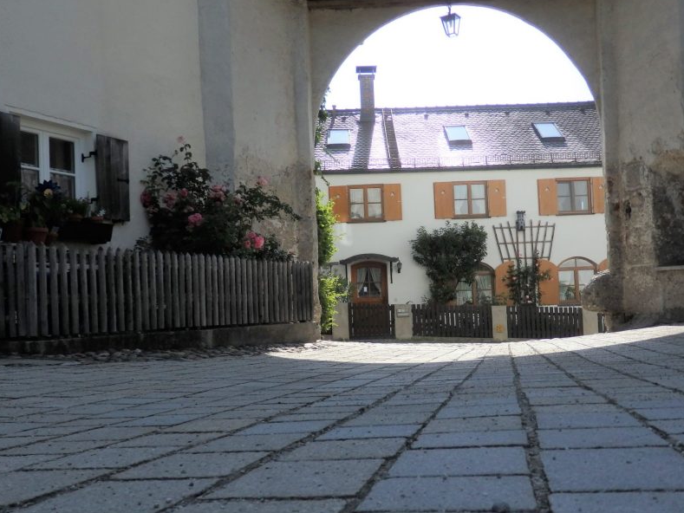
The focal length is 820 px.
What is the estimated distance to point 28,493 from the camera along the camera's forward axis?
1993mm

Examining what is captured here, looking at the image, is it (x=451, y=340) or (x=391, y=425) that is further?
(x=451, y=340)

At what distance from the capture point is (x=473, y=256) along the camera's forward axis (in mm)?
28559

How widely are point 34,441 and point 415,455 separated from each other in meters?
1.43

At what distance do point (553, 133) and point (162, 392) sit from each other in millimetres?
29172

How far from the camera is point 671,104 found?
1032cm

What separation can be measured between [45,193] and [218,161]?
3.55 m

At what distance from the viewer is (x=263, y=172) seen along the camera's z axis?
11995 mm

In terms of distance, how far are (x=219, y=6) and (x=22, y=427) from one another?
9.32 meters

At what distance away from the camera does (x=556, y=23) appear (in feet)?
41.0

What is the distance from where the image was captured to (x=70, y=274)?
7.50m

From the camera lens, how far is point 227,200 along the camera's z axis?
421 inches

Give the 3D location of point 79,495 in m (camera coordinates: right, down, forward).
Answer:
(-0.62, 0.56, 1.94)

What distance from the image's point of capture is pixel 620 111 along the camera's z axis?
11.7 metres

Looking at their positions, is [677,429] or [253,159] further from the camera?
[253,159]

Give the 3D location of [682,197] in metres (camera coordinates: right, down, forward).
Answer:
(4.58, -0.80, 10.83)

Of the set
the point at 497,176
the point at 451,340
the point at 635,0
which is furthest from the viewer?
the point at 497,176

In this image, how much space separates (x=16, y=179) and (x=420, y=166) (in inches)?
895

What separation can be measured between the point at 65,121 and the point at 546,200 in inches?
901

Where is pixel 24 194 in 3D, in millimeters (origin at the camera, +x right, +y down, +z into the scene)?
(-3141, -612, 8223)

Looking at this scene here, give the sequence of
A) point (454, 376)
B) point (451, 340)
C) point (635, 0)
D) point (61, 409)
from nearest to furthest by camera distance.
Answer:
point (61, 409) → point (454, 376) → point (635, 0) → point (451, 340)

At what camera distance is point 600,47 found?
39.3 feet

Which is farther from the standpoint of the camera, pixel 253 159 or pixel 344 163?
pixel 344 163
